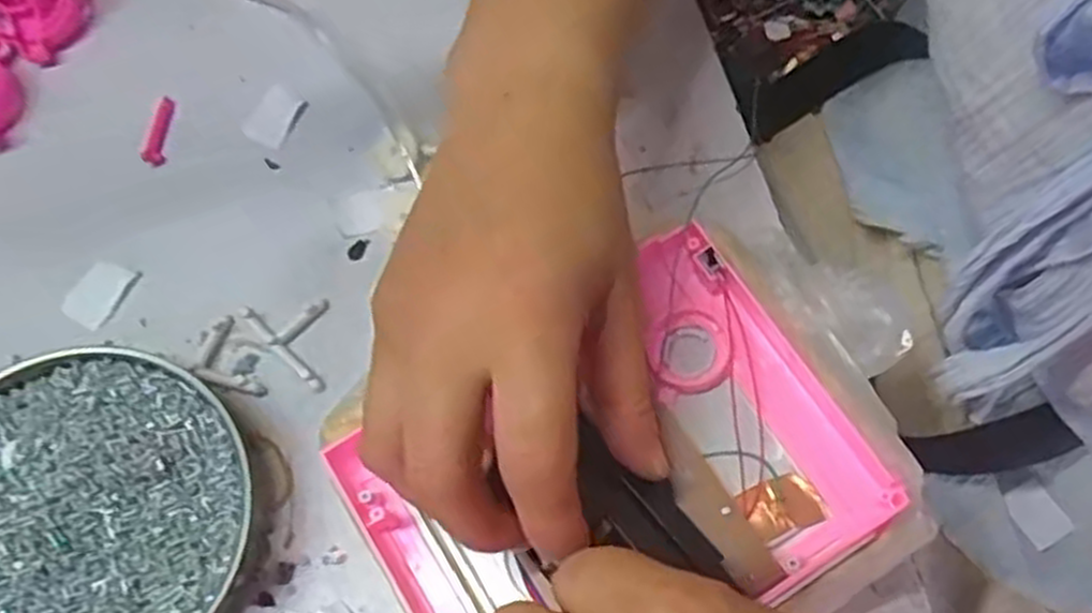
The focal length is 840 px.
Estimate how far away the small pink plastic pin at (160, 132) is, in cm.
38.0
